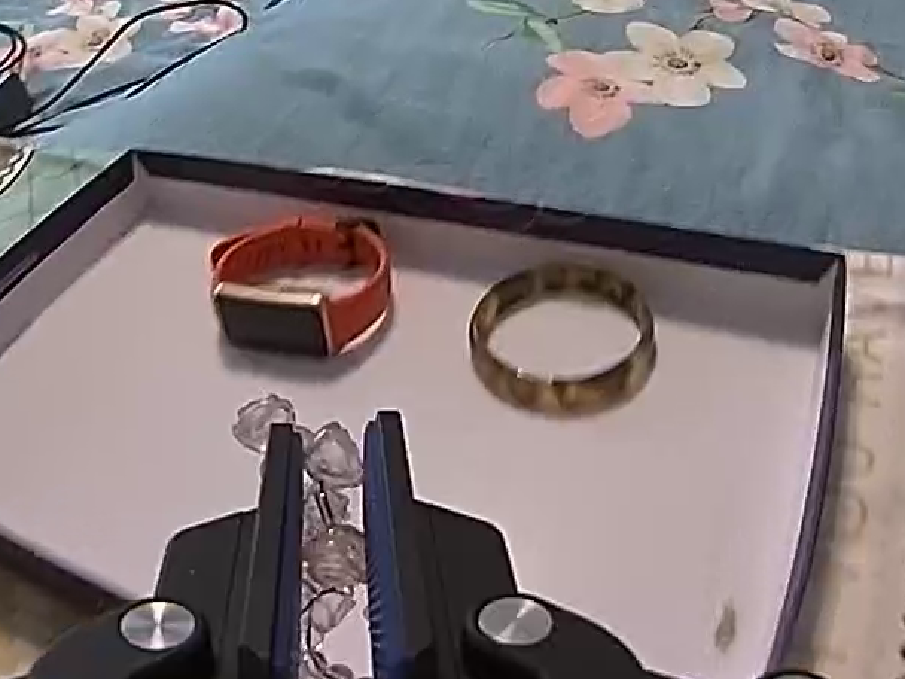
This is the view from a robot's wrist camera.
Hooking the orange smartwatch and towing it rightward across the picture would take it which way, away from the centre or toward the centre?
A: away from the centre B: toward the centre
B
Which side of centre, left or right, is the only one the orange smartwatch is present in?
A: right B: left
B
